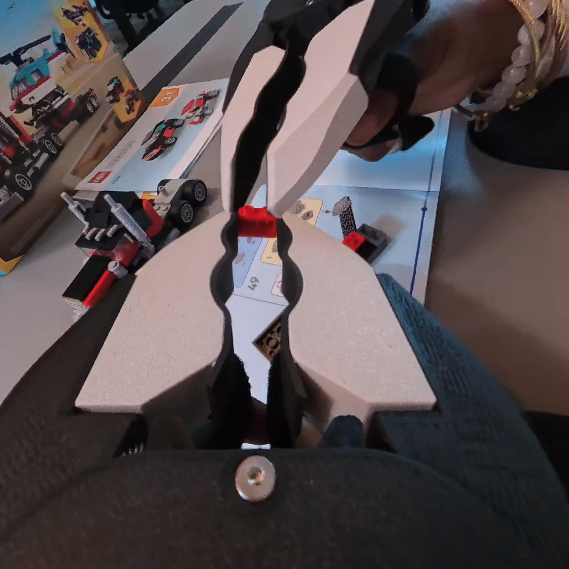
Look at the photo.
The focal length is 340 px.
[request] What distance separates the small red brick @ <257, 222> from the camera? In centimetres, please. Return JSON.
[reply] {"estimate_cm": 13.4}
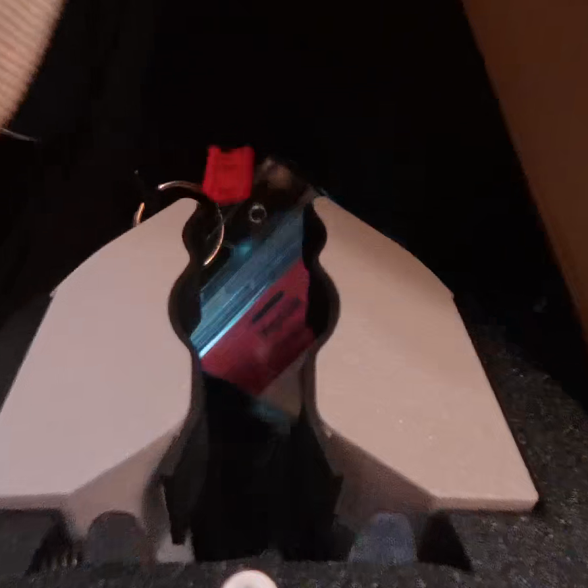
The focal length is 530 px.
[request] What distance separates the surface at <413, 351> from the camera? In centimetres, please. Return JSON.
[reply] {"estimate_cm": 8.7}
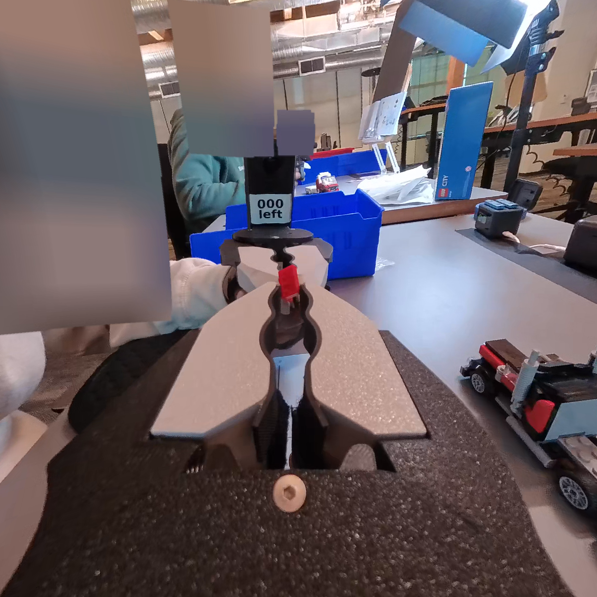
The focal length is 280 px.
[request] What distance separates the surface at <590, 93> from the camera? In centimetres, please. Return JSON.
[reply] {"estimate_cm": 271.4}
